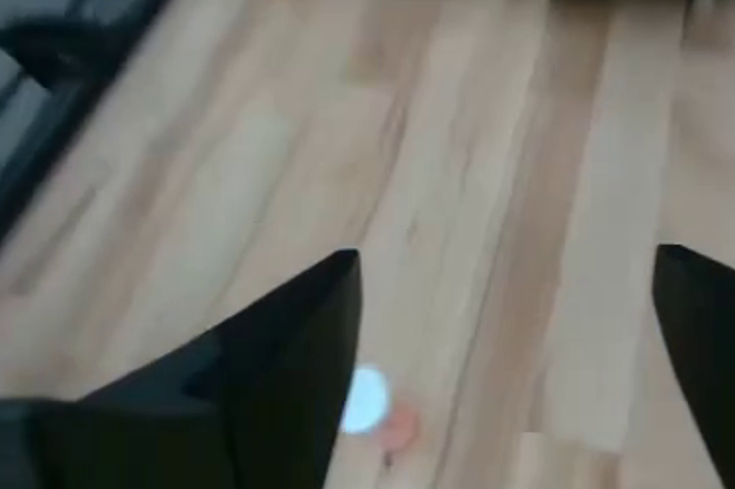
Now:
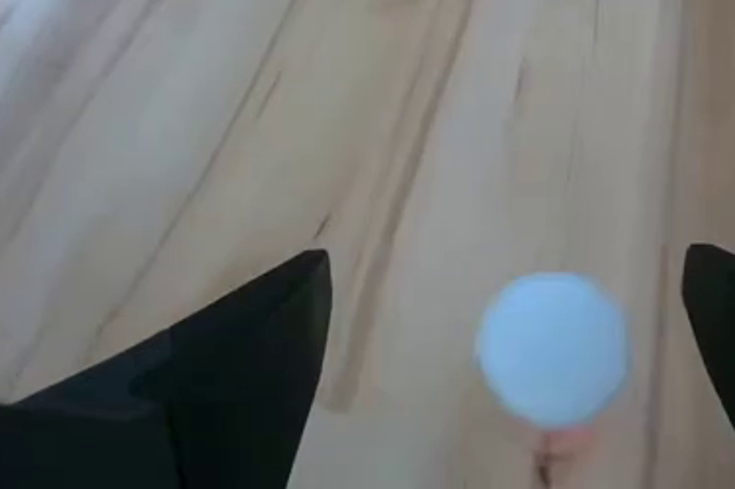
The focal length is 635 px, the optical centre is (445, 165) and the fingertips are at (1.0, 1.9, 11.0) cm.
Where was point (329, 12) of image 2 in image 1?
[303, 175]
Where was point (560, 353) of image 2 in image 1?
[357, 400]
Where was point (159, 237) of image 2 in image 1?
[198, 323]
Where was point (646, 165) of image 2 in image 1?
[471, 289]
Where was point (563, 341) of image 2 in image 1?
[360, 396]
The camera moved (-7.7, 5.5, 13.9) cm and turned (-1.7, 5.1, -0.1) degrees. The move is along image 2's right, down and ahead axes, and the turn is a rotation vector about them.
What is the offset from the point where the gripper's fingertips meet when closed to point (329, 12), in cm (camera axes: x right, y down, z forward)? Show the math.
In image 1: (303, 175)
Lens distortion: small
Corrected for the turn = (303, 175) rotated by (1.7, -5.1, 0.1) degrees = (242, 156)
Parallax in y = 156 - 12 = 144 px
Pixels from centre = 156 - 165 = -9 px
Depth = (focal length * move down - pixels from centre * move ahead) / parallax = (635 * 5.5 - (-9) * 13.9) / 144 = (3492.5 - (-125.1)) / 144 = 3617.6 / 144 = 25.1 cm
Right of the camera = (x - centre x) * depth / focal length = (329 - 445) * 25.1 / 635 = -4.6 cm
Down from the camera = (y - centre y) * depth / focal length = (12 - 165) * 25.1 / 635 = -6.0 cm
Offset = (right, down, depth) - fingertips = (-4.6, -6.0, 25.1) - (1.0, 1.9, 11.0) = (-5.6, -7.9, 14.1) cm
If I closed now, would that point be between the fingertips? no
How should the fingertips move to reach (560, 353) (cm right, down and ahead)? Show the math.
In image 1: (357, 400)
Lens distortion: small
Corrected for the turn = (357, 400) rotated by (1.7, -5.1, 0.1) degrees = (299, 382)
Parallax in x = 299 - 560 = -261 px
Pixels from centre = 299 - 445 = -146 px
Depth = (focal length * move right - pixels from centre * move ahead) / parallax = (635 * (-7.7) - (-146) * 13.9) / (-261) = (-4889.5 - (-2029.4)) / (-261) = -2860.1 / (-261) = 11.0 cm
Right of the camera = (x - centre x) * depth / focal length = (560 - 445) * 11.0 / 635 = 2.0 cm
Down from the camera = (y - centre y) * depth / focal length = (353 - 165) * 11.0 / 635 = 3.3 cm
Offset = (right, down, depth) - fingertips = (2.0, 3.3, 11.0) - (1.0, 1.9, 11.0) = (1.0, 1.4, 0.0) cm
If I closed now, would that point be between the fingertips? maybe
